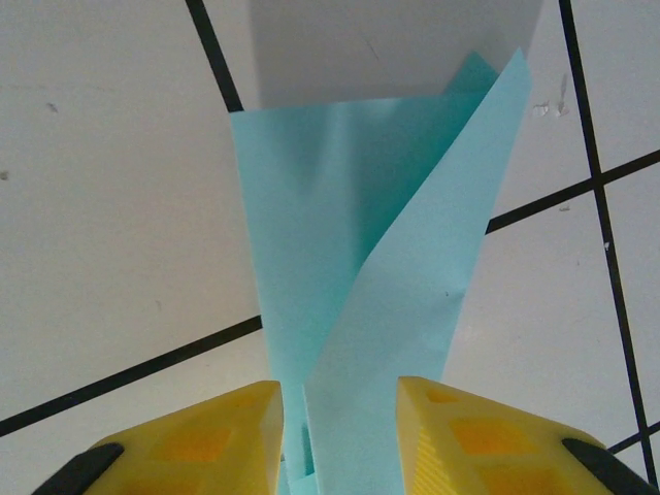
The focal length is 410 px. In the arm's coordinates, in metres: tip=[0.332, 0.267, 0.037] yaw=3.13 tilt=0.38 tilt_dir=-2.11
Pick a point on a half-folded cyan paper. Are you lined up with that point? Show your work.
Half-folded cyan paper: pixel (340, 227)
Where the gripper would land: (321, 361)
Error right in the picture: about 0.007 m
Error up in the picture: about 0.038 m
Picture right, in the arm's axes = (cos(yaw), sin(yaw)) = (cos(3.13), sin(3.13)) = (-1.000, 0.012)
Picture up, in the arm's axes = (-sin(yaw), cos(yaw)) = (-0.012, -1.000)
Move = error right * picture right + error up * picture up = 0.007 * (-1.000, 0.012) + 0.038 * (-0.012, -1.000) = (-0.007, -0.038) m
New position = tip + move = (0.332, 0.267) + (-0.007, -0.038) = (0.325, 0.229) m
Length of the move = sqrt((-0.007)^2 + (-0.038)^2) = 0.039 m
Lined up (within 0.02 m)? 0.039 >= 0.02, so no
